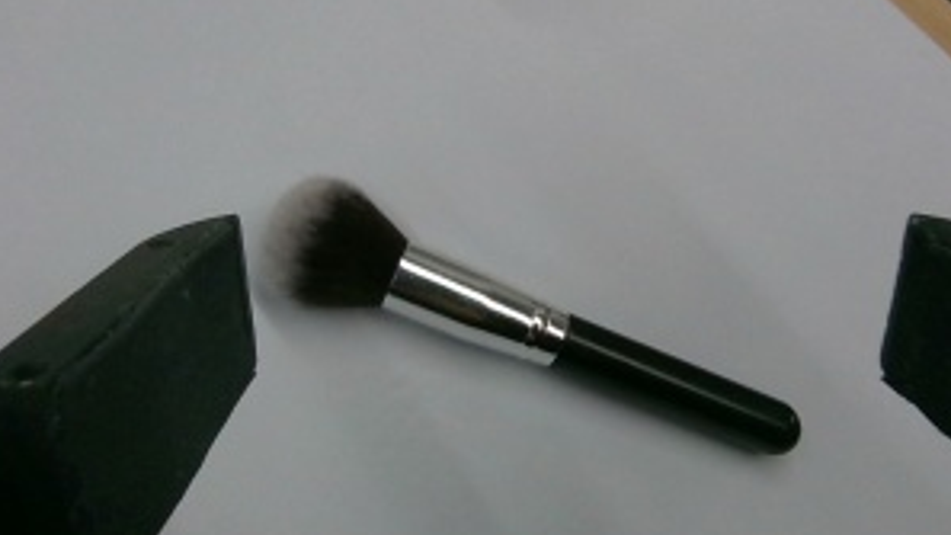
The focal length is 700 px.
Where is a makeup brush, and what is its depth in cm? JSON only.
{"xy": [347, 261], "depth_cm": 18.6}
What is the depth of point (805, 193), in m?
0.276
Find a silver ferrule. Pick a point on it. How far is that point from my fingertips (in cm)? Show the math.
Where the fingertips would meet: pixel (562, 238), depth ≈ 11.2 cm
Silver ferrule: pixel (440, 293), depth ≈ 19.1 cm
Forward = object depth - fingertip depth = 19.1 - 11.2 = 7.9 cm
Right of the fingertips ≈ -2.7 cm
Down from the fingertips ≈ 2.0 cm
Straight-line distance = √(forward² + right² + down²) = √(7.9² + (-2.7)² + 2.0²) = 8.6 cm
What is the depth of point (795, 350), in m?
0.234
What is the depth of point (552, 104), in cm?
26.2
